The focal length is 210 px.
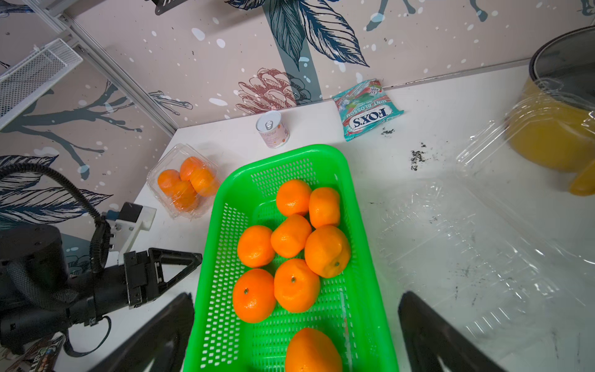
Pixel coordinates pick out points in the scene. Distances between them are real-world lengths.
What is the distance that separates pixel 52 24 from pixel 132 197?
48.4 centimetres

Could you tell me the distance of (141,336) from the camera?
67mm

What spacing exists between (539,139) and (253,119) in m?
0.648

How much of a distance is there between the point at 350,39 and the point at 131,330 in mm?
799

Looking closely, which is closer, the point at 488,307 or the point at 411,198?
the point at 488,307

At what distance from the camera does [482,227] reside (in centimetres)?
32.7

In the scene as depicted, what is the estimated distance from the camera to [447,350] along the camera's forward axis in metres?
0.066

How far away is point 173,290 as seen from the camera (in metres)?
0.459

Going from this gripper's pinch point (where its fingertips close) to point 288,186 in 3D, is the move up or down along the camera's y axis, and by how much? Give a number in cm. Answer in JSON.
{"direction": "up", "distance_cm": 4.6}

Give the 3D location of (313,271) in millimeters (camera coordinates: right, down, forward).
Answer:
(25, 120, 305)

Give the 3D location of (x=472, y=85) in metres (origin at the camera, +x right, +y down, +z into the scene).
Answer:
(0.396, -0.207, 0.467)

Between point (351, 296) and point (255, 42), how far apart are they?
602mm

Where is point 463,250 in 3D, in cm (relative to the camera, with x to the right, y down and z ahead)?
(25.8, 9.5, 32.0)

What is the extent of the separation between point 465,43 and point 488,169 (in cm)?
30.2

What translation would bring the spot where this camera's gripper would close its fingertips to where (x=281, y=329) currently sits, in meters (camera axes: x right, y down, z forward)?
(-0.024, 0.163, 0.232)

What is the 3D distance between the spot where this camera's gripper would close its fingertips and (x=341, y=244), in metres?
0.209

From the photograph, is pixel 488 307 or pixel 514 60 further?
pixel 514 60

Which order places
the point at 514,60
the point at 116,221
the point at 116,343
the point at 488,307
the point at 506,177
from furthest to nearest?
the point at 514,60 > the point at 116,343 > the point at 506,177 > the point at 116,221 > the point at 488,307

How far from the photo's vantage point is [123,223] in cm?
31.9

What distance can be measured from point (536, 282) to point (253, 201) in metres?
0.462

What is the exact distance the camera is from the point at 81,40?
1.987ft

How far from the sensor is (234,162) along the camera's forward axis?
0.613 meters

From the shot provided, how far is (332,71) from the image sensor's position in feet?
1.923

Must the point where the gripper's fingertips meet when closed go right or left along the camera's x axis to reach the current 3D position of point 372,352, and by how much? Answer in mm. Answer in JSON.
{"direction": "right", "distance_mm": 81}

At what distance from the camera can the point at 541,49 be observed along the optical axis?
0.311 meters

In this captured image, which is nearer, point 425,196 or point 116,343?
point 425,196

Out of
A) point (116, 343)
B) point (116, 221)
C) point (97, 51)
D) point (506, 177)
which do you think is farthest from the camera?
point (97, 51)
